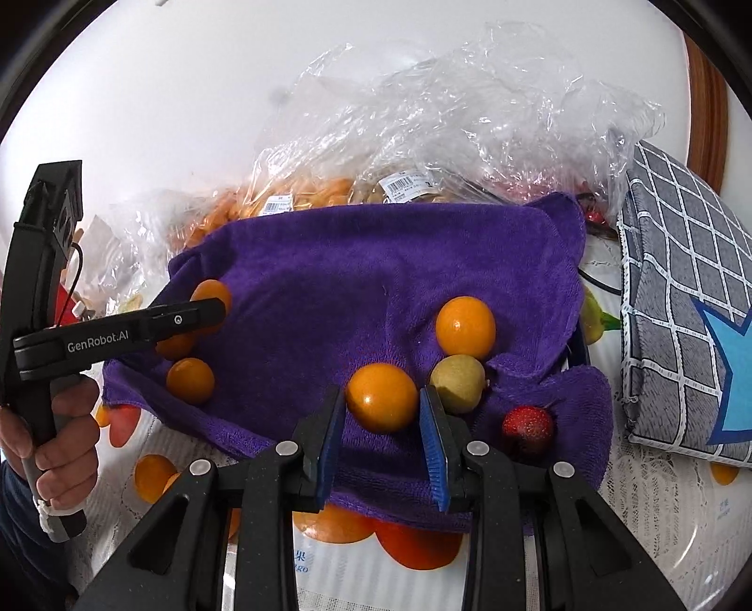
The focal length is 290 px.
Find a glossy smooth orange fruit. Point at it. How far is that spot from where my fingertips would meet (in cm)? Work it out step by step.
Where the fingertips would meet: pixel (384, 399), depth ≈ 12.9 cm
Glossy smooth orange fruit: pixel (382, 397), depth ≈ 10.9 cm
Ahead = object depth − fingertip depth = 10.9 − 12.9 = -2.0 cm
Right of the fingertips ≈ -0.1 cm
Down from the fingertips ≈ -0.7 cm
Straight-line distance = √(ahead² + right² + down²) = √((-2.0)² + (-0.1)² + (-0.7)²) = 2.1 cm
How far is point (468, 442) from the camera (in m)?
0.08
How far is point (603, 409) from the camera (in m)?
0.09
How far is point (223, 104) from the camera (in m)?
0.31
